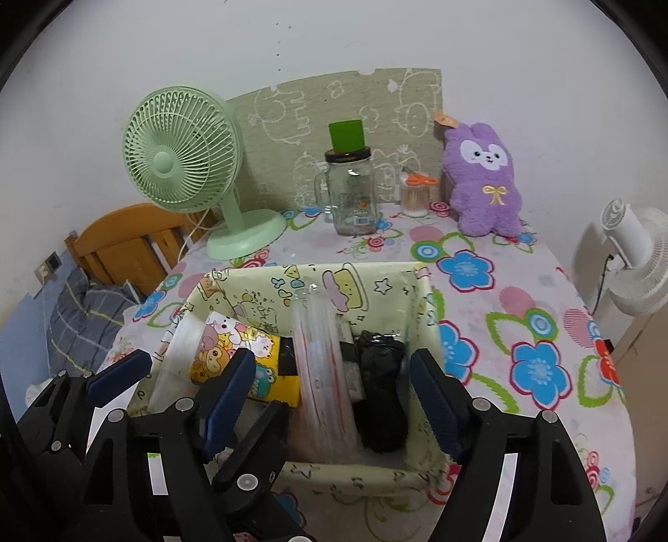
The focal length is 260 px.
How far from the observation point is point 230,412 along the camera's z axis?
0.071 m

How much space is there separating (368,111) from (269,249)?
1.054 ft

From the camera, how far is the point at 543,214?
0.443 m

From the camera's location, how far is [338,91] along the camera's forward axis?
1.248 ft

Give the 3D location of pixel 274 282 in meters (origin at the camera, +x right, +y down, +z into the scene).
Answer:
(-0.047, -0.003, 0.210)

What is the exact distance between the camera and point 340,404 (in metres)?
0.133

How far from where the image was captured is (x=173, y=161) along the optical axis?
0.912 ft

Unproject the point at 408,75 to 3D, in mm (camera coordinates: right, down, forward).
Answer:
(139, -383, 335)

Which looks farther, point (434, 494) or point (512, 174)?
point (512, 174)

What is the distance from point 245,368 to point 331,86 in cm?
49.4

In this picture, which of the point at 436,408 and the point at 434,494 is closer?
the point at 436,408

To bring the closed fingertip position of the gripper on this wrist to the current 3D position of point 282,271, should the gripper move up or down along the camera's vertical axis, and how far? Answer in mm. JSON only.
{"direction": "up", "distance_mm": 48}

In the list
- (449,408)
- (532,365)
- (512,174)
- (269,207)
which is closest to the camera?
(449,408)

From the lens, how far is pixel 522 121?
33.1 cm

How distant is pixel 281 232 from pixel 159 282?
0.596 m

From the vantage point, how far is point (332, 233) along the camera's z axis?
443 mm

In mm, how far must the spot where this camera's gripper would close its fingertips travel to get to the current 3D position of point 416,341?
65

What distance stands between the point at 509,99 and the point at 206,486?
61.8 cm

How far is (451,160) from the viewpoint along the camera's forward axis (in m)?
0.366

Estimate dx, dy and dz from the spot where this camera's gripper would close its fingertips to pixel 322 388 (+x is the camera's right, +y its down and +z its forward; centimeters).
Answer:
(-0.7, 2.2, 0.9)

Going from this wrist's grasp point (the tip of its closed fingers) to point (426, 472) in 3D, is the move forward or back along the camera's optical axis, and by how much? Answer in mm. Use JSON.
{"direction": "back", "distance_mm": 45}

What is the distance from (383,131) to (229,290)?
1.335ft

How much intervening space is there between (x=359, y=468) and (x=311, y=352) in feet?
0.240

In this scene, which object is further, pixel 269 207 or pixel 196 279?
pixel 269 207

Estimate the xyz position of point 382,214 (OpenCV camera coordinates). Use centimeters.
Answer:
(9.6, -13.7, 47.2)

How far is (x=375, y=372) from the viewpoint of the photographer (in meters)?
0.177

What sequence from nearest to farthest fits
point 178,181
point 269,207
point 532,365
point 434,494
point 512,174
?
1. point 434,494
2. point 532,365
3. point 178,181
4. point 512,174
5. point 269,207
